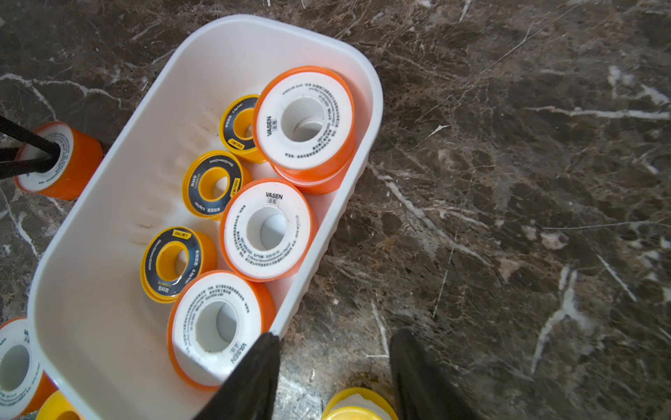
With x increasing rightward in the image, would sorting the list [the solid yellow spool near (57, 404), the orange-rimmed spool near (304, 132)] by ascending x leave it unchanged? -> yes
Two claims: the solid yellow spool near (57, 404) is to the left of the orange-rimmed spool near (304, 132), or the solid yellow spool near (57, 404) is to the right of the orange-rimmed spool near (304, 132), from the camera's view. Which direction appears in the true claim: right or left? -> left
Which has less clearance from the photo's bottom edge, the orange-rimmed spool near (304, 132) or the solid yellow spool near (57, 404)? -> the solid yellow spool
